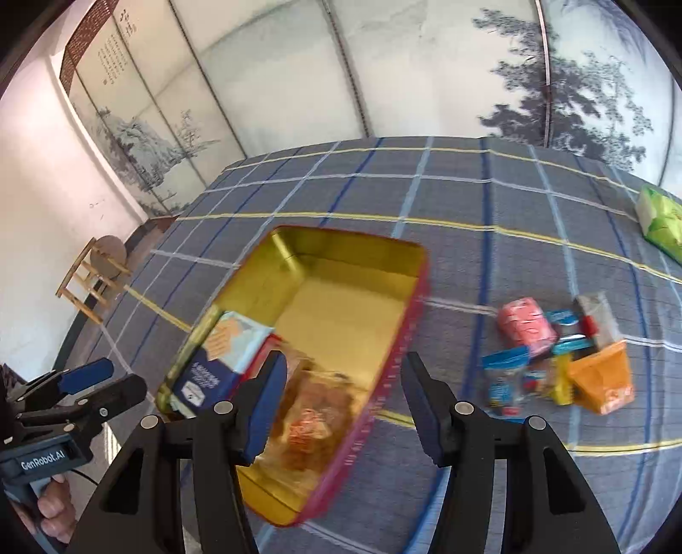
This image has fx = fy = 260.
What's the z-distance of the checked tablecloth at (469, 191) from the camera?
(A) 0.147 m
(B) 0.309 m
B

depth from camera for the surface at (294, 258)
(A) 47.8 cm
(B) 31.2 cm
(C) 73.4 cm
B

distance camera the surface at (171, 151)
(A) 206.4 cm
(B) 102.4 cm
B

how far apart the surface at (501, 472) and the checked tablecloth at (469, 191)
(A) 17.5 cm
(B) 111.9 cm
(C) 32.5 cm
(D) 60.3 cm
C

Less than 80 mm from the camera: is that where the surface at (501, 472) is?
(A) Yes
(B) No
B

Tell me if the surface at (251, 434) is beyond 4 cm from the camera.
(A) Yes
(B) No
A

